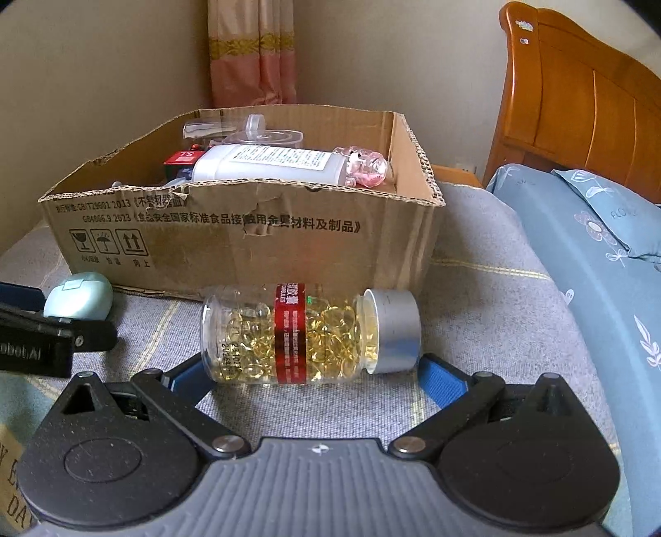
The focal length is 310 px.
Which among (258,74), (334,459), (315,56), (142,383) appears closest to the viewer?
(334,459)

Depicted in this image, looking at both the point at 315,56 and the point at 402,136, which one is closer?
the point at 402,136

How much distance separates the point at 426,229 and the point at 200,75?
0.850 m

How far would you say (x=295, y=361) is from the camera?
0.365ft

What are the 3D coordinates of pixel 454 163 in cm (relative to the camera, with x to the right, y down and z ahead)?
(50.4, -45.7, 103.2)

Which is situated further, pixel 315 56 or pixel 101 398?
pixel 315 56

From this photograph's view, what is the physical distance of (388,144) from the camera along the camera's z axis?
1.062 feet

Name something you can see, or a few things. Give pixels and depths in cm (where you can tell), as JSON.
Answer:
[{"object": "blue floral pillow", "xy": [626, 215]}, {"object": "clear capsule bottle", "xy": [305, 335]}, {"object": "white bottle", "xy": [269, 165], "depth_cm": 15.0}]

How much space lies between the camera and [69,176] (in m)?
0.159

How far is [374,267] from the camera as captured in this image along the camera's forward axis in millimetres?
143

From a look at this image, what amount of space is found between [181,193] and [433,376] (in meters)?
0.136

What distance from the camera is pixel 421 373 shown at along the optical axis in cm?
13.2

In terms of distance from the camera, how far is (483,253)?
8.98 inches

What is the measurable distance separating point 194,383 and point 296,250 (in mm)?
74

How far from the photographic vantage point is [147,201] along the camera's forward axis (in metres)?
0.132

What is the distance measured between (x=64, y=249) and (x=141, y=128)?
0.492m

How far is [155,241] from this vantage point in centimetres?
14.9

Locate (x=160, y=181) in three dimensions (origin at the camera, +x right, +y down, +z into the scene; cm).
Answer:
(-16.8, -10.6, 27.7)
